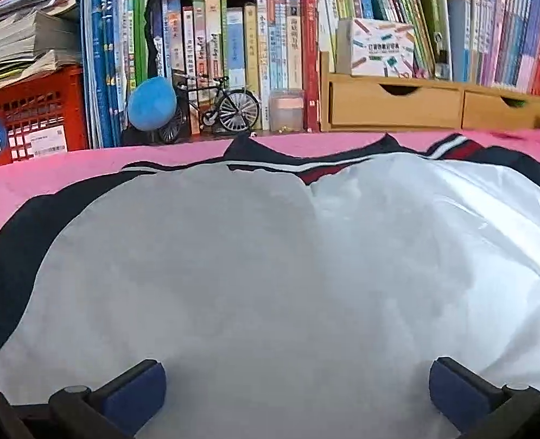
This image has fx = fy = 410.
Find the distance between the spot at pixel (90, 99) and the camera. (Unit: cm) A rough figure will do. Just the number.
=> 54
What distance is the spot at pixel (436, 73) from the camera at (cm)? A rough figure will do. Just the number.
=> 66
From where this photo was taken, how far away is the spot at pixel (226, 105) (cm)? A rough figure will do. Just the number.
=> 61
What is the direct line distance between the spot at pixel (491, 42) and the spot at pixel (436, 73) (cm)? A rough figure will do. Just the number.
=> 13
